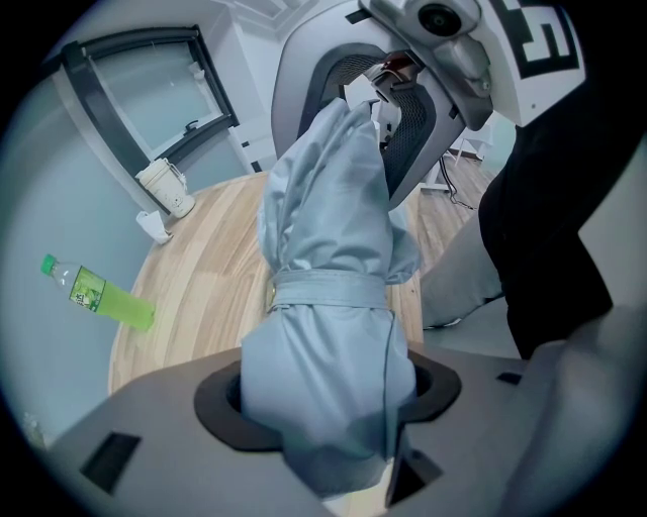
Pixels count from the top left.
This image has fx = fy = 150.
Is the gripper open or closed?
The gripper is partly open, with its jaws around the fabric bundle.

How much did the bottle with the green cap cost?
Can't tell from the photo.

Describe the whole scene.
A gripper is over a wooden table, holding a bundle of light blue-grey fabric fastened with a band. A bottle of green liquid and some white items are on the left, near a pale wall and a dark-framed window. Someone in dark clothing is on the right.

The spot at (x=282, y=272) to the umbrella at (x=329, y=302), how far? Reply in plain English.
Taking depth into account, the spot at (x=282, y=272) and the umbrella at (x=329, y=302) are 3.2 cm apart.

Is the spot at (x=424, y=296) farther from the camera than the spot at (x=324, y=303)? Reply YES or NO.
YES.

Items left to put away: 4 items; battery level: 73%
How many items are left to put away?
There are 4 items left to put away.

